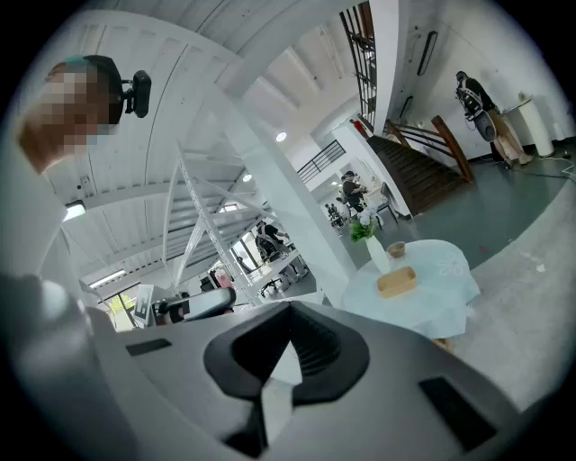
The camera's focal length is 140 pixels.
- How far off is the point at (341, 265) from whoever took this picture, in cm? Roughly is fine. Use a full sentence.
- The distance between the lens and the point at (341, 265) is 79 cm.
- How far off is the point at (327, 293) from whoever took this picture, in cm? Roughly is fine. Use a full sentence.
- The distance between the lens and the point at (327, 293) is 88 cm.
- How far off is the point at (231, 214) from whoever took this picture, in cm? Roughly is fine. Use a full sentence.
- The distance between the lens and the point at (231, 214) is 83 cm.
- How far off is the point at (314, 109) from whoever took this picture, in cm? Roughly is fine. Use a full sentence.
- The distance between the lens and the point at (314, 109) is 434 cm.
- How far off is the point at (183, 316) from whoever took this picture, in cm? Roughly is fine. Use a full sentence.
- The distance between the lens and the point at (183, 316) is 15 cm.
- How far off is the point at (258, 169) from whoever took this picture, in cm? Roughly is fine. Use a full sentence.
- The distance between the lens and the point at (258, 169) is 86 cm.
